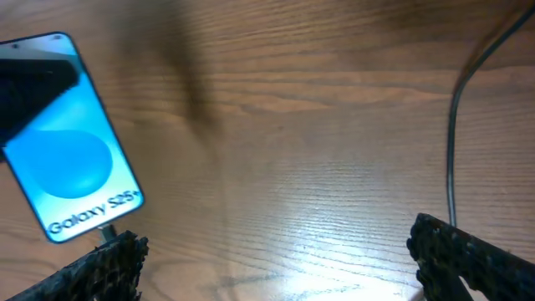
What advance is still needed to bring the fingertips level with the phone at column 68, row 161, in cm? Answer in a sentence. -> Depth-wise, along the approach, the phone at column 68, row 161 lies in front of the fingers by 12.0 centimetres.
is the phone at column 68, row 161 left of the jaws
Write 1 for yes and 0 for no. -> 1
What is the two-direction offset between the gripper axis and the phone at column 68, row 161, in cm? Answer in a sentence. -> The sideways and vertical offset from the gripper's axis to the phone at column 68, row 161 is 16.0 centimetres left and 2.8 centimetres down.
